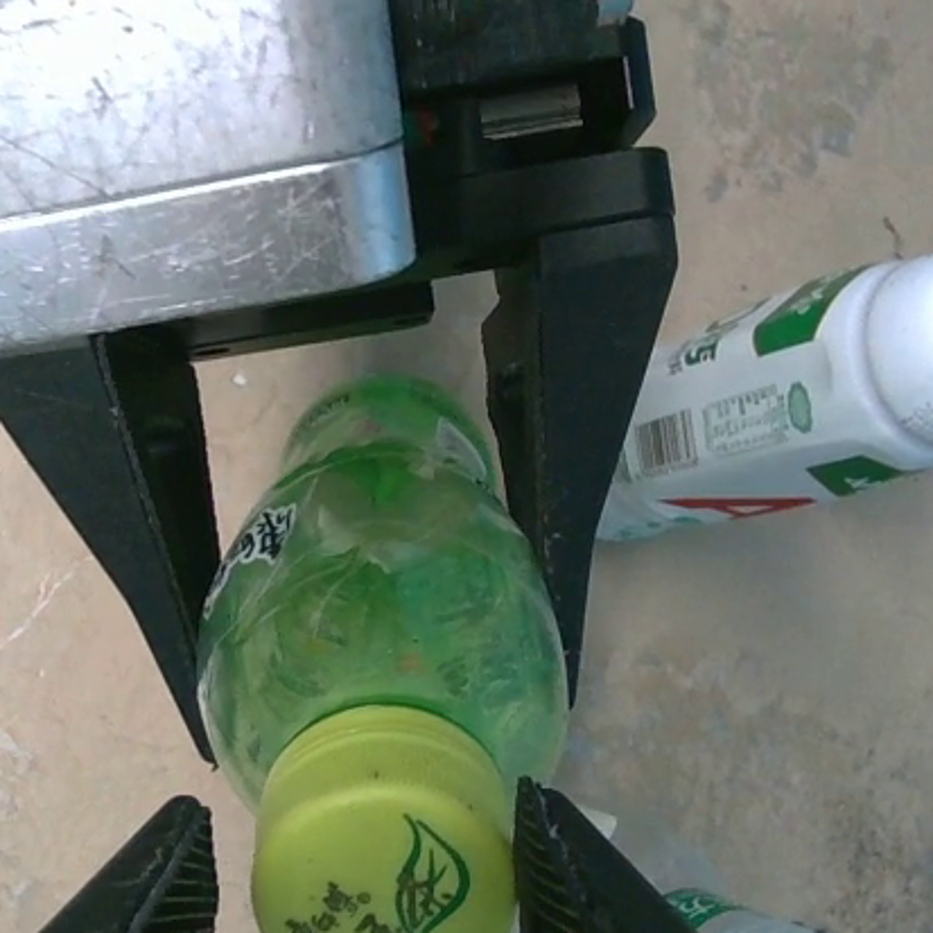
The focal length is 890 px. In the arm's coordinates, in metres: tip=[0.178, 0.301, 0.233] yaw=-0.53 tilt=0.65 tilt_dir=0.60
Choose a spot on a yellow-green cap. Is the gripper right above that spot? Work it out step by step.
Yellow-green cap: at (385, 859)
Going straight down, the gripper lands at: (361, 838)
Error right in the picture ≈ 0.002 m
Error up in the picture ≈ -0.003 m
Picture right, in the arm's axes = (cos(yaw), sin(yaw)) = (cos(-0.53), sin(-0.53)) = (0.863, -0.506)
Picture up, in the arm's axes = (-sin(yaw), cos(yaw)) = (0.506, 0.863)
Move = error right × picture right + error up × picture up = 0.002 × (0.863, -0.506) + (-0.003) × (0.506, 0.863) = (0.000, -0.004) m
Target = tip + move = (0.178, 0.301) + (0.000, -0.004) = (0.178, 0.297) m
Distance to move = √(0.000² + (-0.004)²) = 0.004 m
Lined up (within 0.02 m)? 0.004 < 0.02, so yes
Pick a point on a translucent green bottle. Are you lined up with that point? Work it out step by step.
Translucent green bottle: at (380, 690)
Going straight down, the gripper lands at: (361, 838)
Error right in the picture ≈ 0.009 m
Error up in the picture ≈ 0.014 m
Picture right, in the arm's axes = (cos(yaw), sin(yaw)) = (cos(-0.53), sin(-0.53)) = (0.863, -0.506)
Picture up, in the arm's axes = (-sin(yaw), cos(yaw)) = (0.506, 0.863)
Move = error right × picture right + error up × picture up = 0.009 × (0.863, -0.506) + 0.014 × (0.506, 0.863) = (0.015, 0.008) m
Target = tip + move = (0.178, 0.301) + (0.015, 0.008) = (0.193, 0.309) m
Distance to move = √(0.015² + 0.008²) = 0.017 m
Lined up (within 0.02 m)? 0.017 < 0.02, so yes
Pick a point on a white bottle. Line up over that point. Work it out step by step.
White bottle: at (868, 373)
Going straight down, the gripper lands at: (361, 838)
Error right in the picture ≈ 0.148 m
Error up in the picture ≈ 0.081 m
Picture right, in the arm's axes = (cos(yaw), sin(yaw)) = (cos(-0.53), sin(-0.53)) = (0.863, -0.506)
Picture up, in the arm's axes = (-sin(yaw), cos(yaw)) = (0.506, 0.863)
Move = error right × picture right + error up × picture up = 0.148 × (0.863, -0.506) + 0.081 × (0.506, 0.863) = (0.169, -0.005) m
Target = tip + move = (0.178, 0.301) + (0.169, -0.005) = (0.347, 0.296) m
Distance to move = √(0.169² + (-0.005)²) = 0.169 m
Already lined up (within 0.02 m)? 0.169 ≥ 0.02, so no
